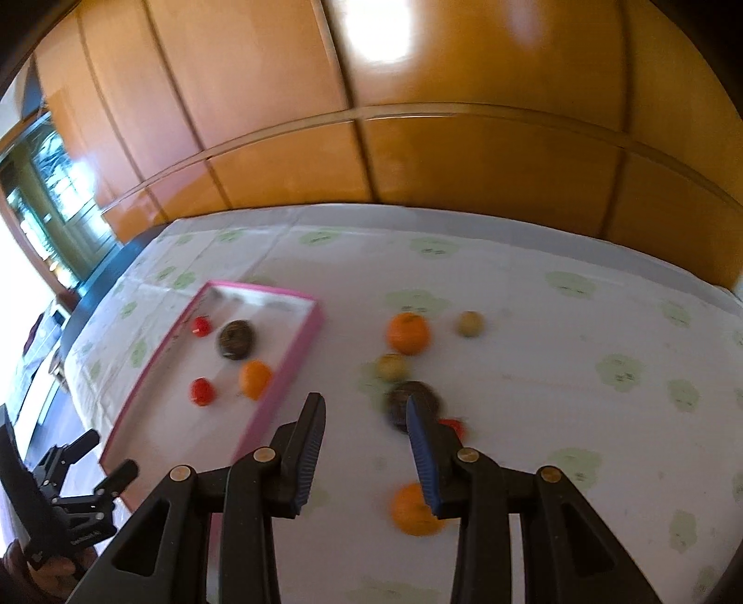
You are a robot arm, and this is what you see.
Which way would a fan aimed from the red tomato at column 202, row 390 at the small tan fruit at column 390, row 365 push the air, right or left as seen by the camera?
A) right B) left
A
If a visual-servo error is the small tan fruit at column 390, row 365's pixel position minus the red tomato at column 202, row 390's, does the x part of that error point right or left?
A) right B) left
A
